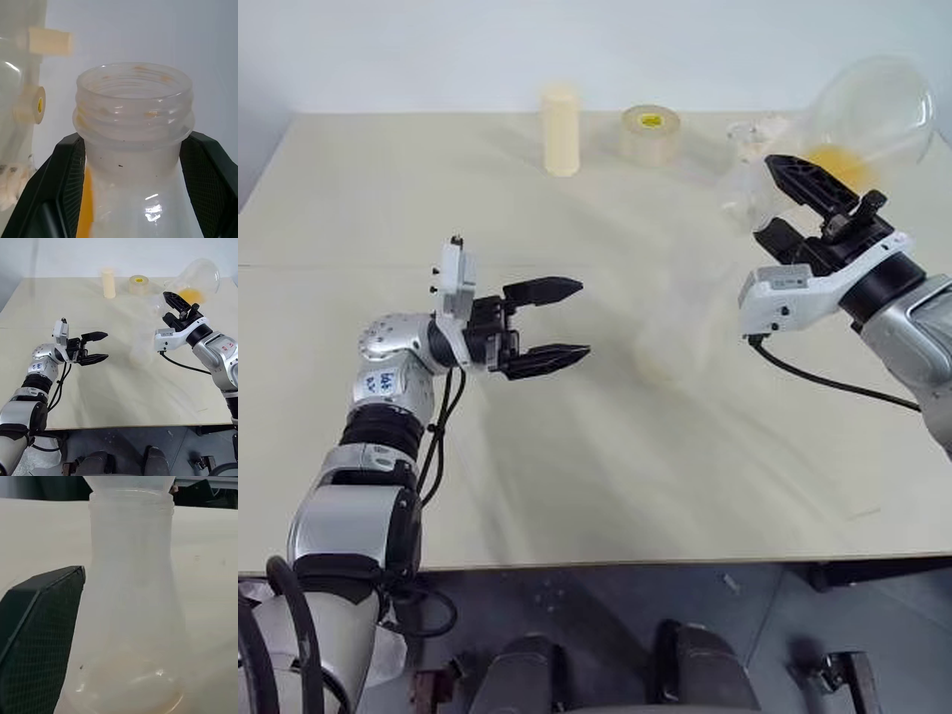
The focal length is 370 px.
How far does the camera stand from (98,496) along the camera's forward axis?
167mm

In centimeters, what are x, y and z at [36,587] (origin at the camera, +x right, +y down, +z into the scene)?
(-1.7, -0.2, 8.1)

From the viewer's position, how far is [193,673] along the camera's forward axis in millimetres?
257

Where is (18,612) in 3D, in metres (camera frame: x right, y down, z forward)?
(-0.018, 0.003, 0.072)

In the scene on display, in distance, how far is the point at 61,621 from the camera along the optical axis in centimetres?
8.5

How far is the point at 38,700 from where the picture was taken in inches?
2.97

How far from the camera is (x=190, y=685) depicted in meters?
0.246

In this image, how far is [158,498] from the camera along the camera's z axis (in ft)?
0.537

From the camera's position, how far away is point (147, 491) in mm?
160

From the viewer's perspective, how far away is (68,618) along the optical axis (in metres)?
0.091

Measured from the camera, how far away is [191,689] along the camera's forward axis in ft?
0.797
